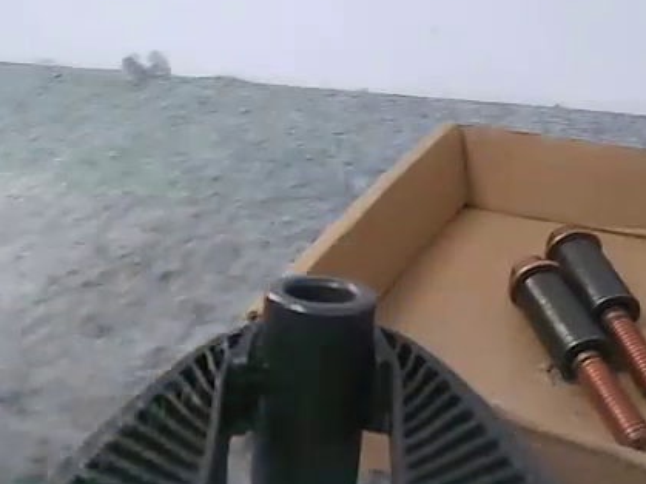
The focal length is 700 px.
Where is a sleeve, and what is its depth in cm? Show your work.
Position in the image: (312, 412)
Edge pixels: (257, 392), (374, 396)
Size in pixels = √((374 - 257)² + (396 - 392)²) = 117 px
True size ≈ 1.9 cm
Depth = focal length × true size / size in pixels = 700 × 1.9 / 117 = 11.4 cm
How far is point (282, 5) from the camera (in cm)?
46.9
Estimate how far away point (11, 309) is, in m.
0.284
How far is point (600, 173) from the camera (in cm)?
29.0
